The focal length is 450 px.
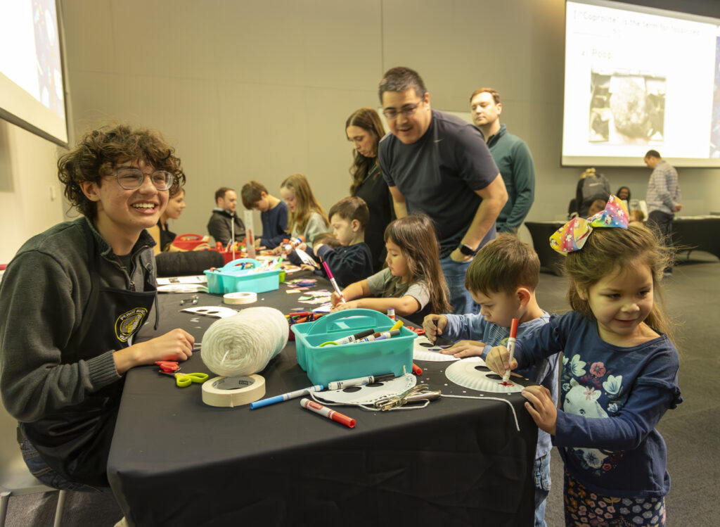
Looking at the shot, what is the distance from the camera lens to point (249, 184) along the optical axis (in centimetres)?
402

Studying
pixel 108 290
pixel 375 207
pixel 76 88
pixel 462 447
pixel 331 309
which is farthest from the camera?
pixel 76 88

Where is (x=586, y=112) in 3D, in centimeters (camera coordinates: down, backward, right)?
(-211, -631, 316)

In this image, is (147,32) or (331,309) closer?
(331,309)

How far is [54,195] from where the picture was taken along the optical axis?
10.4 ft

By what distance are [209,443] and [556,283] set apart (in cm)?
528

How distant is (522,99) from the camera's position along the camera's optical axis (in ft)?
21.5

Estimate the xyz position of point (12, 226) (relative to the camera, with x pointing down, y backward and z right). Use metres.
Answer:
(-0.16, -1.97, -1.52)

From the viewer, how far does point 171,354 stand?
3.41 feet

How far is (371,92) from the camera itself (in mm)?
5742

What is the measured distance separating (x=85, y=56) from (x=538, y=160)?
5.89m

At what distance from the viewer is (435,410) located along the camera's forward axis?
80 centimetres

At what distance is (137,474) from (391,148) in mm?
1857

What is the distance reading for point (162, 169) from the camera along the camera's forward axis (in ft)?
3.95

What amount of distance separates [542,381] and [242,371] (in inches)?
29.4

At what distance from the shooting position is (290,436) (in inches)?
28.1

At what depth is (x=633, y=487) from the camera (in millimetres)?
943

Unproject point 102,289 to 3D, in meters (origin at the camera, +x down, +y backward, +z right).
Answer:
(0.06, -1.08, -0.62)

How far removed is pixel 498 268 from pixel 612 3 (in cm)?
687

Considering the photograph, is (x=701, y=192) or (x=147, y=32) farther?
(x=701, y=192)

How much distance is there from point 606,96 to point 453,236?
5664 mm

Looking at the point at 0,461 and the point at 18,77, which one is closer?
the point at 0,461

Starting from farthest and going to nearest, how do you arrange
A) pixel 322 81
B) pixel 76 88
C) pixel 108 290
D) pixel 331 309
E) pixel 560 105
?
1. pixel 560 105
2. pixel 322 81
3. pixel 76 88
4. pixel 331 309
5. pixel 108 290
